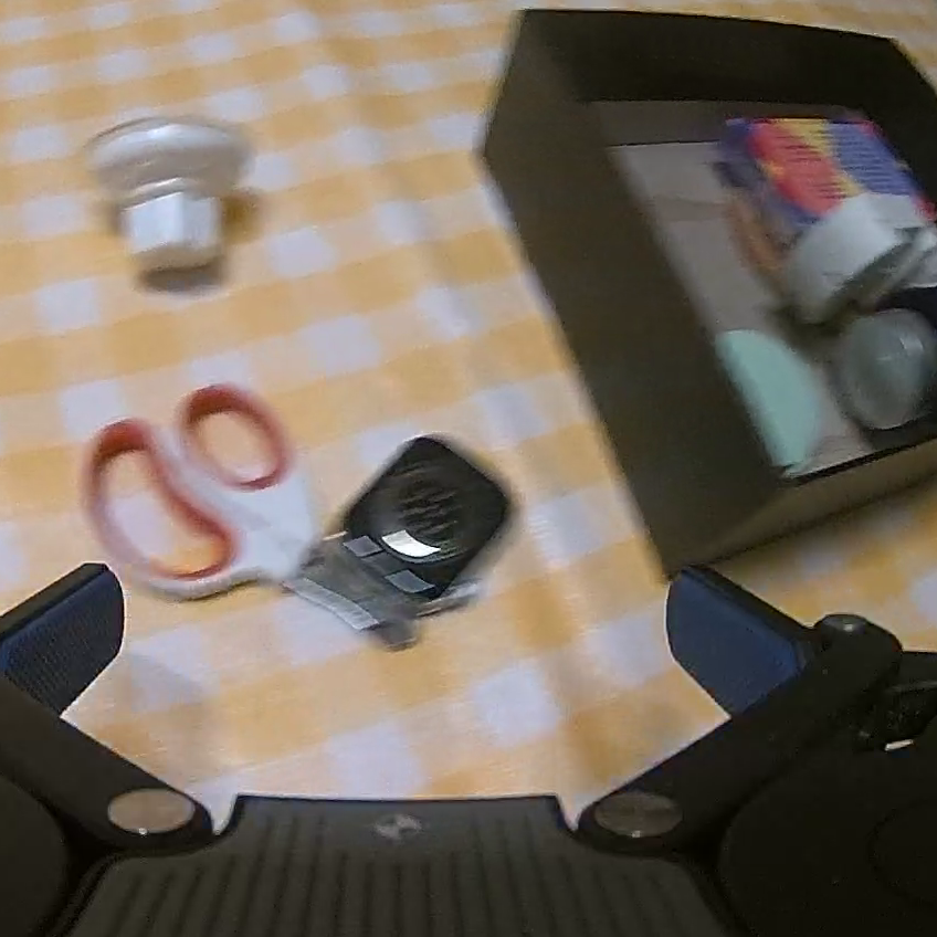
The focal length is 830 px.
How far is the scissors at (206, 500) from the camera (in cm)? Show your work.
Actual size ≈ 5.7 cm
Endpoints: (102, 542), (297, 465)
Size in pixels = √((297 - 102)² + (542 - 465)²) = 210 px
Distance = focal length × actual size / size in pixels = 830 × 5.7 / 210 = 22.5 cm
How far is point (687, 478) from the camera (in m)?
0.207
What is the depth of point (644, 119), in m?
0.310
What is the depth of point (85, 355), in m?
0.236
